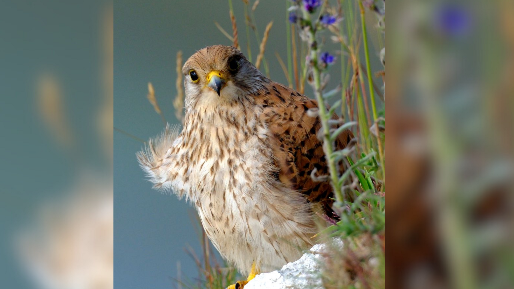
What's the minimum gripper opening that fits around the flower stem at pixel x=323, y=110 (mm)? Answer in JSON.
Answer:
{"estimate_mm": 4}
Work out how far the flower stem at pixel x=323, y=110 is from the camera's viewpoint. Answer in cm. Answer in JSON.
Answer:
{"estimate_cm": 35.5}
